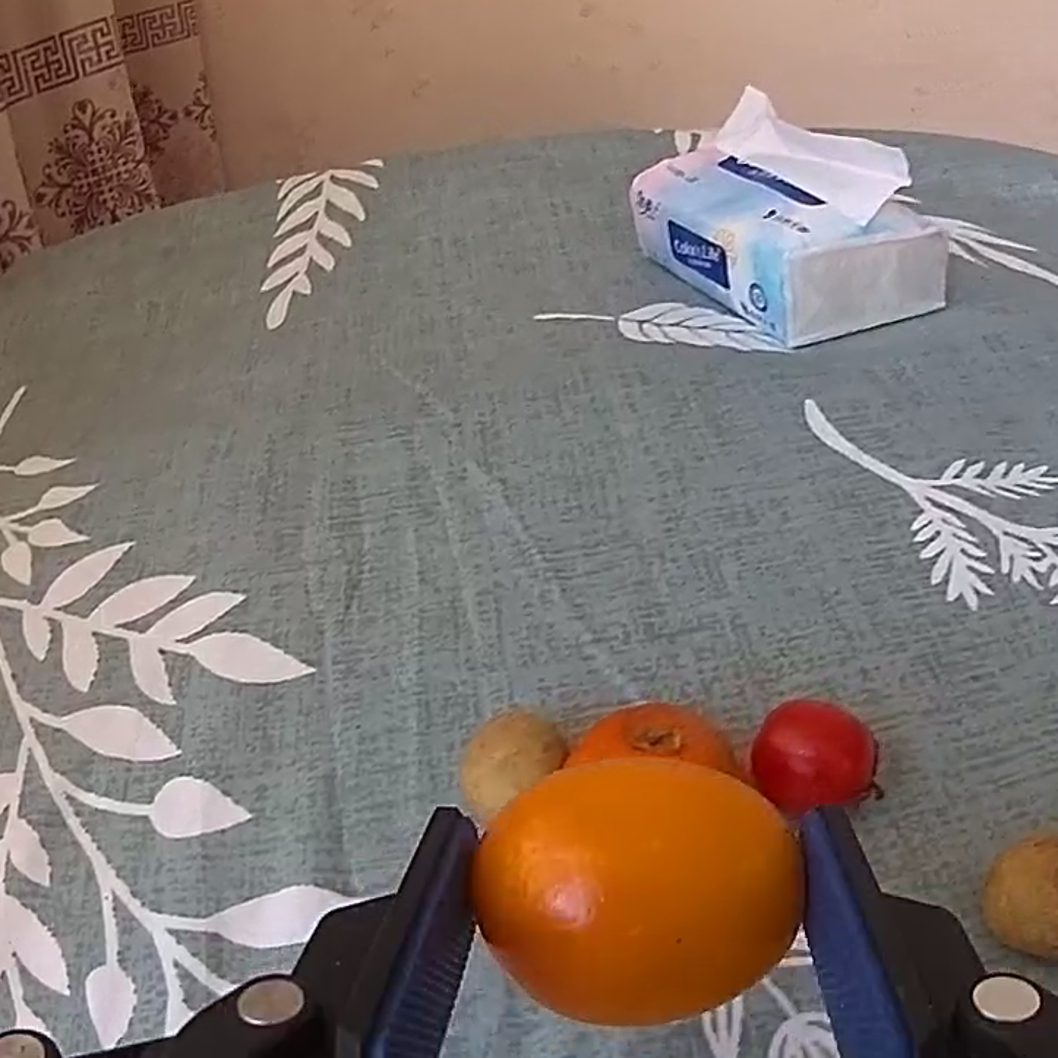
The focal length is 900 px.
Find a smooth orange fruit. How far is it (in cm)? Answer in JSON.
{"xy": [634, 890], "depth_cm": 10.2}
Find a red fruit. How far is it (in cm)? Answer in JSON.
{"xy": [812, 752], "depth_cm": 18.9}
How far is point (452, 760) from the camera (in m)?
0.21
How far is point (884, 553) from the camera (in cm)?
26.3
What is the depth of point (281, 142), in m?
0.98
